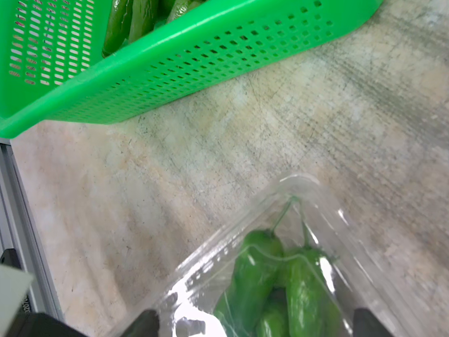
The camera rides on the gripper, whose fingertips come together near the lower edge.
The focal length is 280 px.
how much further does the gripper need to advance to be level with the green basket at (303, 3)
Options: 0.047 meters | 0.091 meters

0.091 meters

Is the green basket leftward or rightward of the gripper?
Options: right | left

right

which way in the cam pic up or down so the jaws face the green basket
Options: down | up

up

